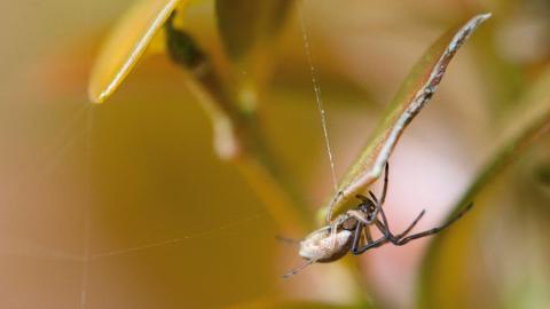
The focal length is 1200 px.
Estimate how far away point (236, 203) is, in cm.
15.8
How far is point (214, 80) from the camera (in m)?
0.116
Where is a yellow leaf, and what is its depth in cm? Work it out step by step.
Pixel: (402, 112)
Edge pixels: (329, 218), (485, 14)
Apparent size = sqrt((485 - 329)**2 + (218 - 14)**2) = 257 px
Actual size ~ 2.1 cm
Depth = focal length * actual size / apparent size = 1200 * 2.1 / 257 = 9.8 cm
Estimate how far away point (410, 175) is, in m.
0.186
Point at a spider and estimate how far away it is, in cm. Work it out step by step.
Pixel: (359, 231)
Edge pixels: (285, 275), (471, 204)
Apparent size = sqrt((471 - 285)**2 + (275 - 204)**2) = 199 px
Actual size ~ 2.2 cm
Depth = focal length * actual size / apparent size = 1200 * 2.2 / 199 = 13.3 cm
